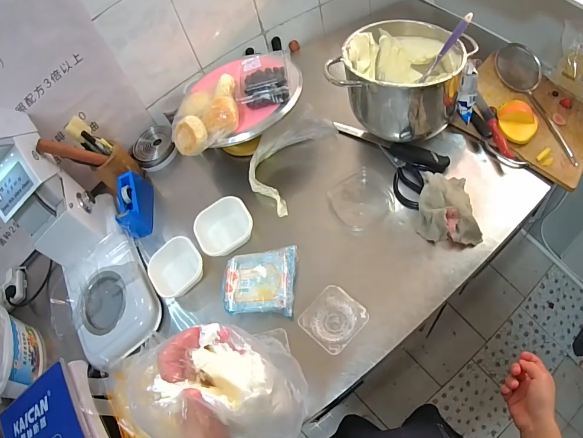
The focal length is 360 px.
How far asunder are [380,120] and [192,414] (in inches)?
24.34

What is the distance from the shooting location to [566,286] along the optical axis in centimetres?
116.4

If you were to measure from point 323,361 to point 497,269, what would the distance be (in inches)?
39.32

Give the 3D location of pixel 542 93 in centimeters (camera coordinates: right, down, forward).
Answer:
(61.9, -33.3, 71.6)

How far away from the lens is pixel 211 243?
72.0 cm

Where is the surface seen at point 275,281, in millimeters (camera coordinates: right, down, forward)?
(-29, 108, 632)

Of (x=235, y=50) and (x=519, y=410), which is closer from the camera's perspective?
(x=519, y=410)

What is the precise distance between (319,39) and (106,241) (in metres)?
0.852

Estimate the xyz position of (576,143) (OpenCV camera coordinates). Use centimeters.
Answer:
(64.1, -18.5, 62.8)

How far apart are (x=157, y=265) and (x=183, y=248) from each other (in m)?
0.073

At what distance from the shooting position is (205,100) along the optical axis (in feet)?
2.242

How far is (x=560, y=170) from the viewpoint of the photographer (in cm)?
61.3

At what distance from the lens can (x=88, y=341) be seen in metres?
0.646

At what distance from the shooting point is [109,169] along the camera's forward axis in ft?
2.569

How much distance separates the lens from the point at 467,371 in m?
1.124

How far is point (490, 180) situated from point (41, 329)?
1197 mm

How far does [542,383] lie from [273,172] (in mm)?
671

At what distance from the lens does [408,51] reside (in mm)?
707

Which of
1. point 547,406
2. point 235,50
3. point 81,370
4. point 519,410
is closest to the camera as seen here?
point 547,406

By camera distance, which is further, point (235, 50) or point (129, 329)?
point (235, 50)

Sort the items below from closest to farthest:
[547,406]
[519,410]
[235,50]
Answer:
[547,406]
[519,410]
[235,50]

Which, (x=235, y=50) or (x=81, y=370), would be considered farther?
(x=235, y=50)

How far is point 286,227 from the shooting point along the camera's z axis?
73.8cm
